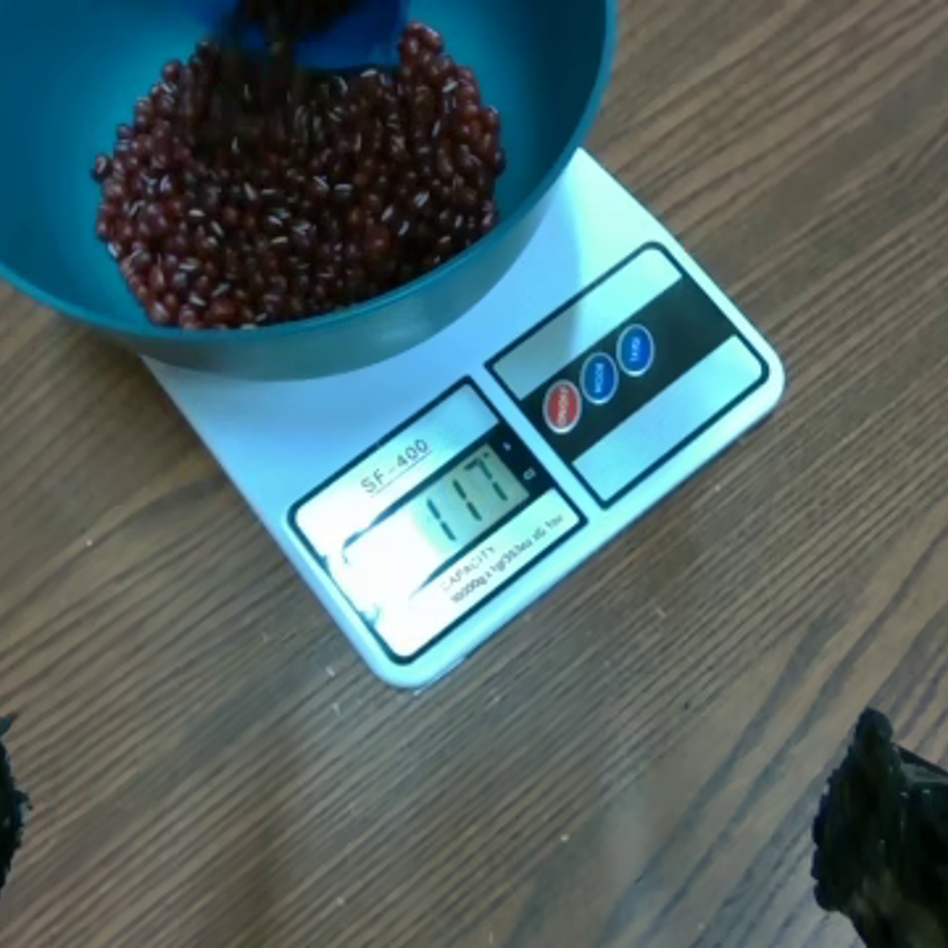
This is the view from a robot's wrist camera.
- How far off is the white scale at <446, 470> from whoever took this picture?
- Estimated at 24.9 cm.
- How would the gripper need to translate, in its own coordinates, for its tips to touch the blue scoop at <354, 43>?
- Approximately 2.4 cm to the left, 7.6 cm up and 22.2 cm forward.
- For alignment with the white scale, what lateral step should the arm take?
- Maybe 0.4 cm to the right.
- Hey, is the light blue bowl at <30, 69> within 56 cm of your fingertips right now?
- yes
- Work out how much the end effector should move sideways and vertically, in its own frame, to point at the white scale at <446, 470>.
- In the gripper's own frame, pointing the fingers straight at the white scale at <446, 470> calls for a shift of 0.4 cm to the right and 3.6 cm down.
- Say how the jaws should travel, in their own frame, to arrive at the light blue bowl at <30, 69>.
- In the gripper's own frame, the offset from the fingertips to the light blue bowl at <30, 69> is 11.1 cm to the left, 7.0 cm up and 18.8 cm forward.
